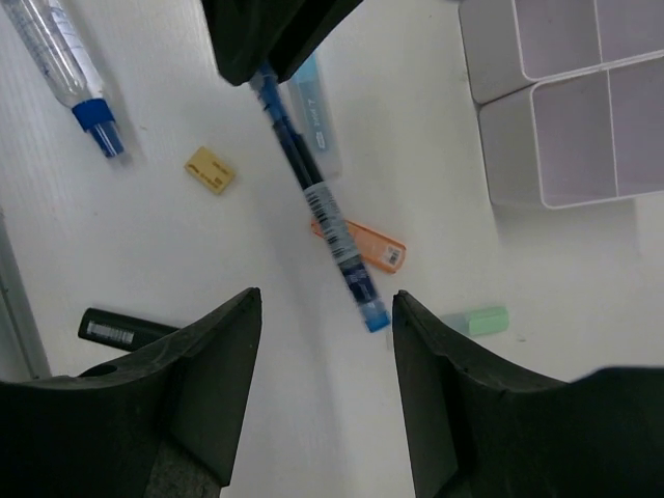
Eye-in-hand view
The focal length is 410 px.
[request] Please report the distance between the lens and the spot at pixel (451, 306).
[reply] Looks like 37.6 centimeters.
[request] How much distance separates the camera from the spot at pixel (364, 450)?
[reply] About 37.0 centimeters from the camera.
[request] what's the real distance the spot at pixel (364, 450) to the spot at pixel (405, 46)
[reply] About 35.9 centimeters, straight-line.
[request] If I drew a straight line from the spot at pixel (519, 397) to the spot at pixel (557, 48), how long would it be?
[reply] About 35.6 centimeters.
